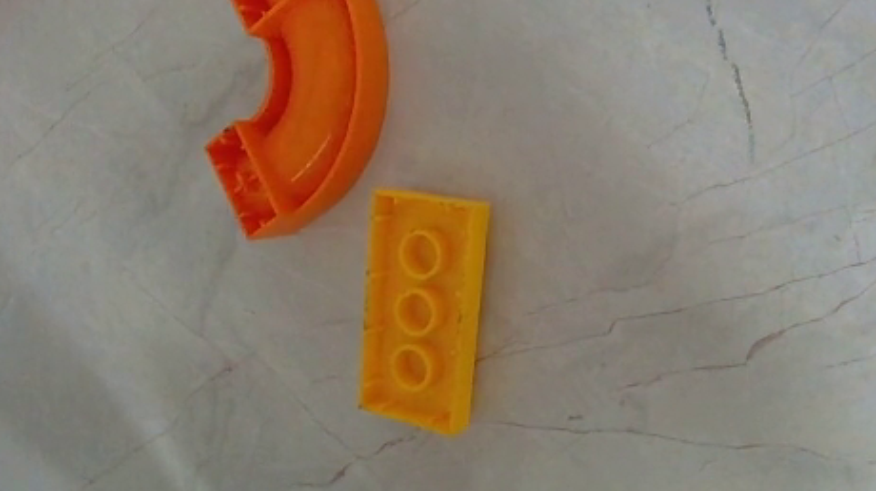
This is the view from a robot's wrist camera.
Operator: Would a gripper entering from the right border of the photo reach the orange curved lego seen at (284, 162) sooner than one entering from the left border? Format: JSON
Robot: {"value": "no"}
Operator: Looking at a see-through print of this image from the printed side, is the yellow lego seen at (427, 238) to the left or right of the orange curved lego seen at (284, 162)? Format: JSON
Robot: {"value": "right"}
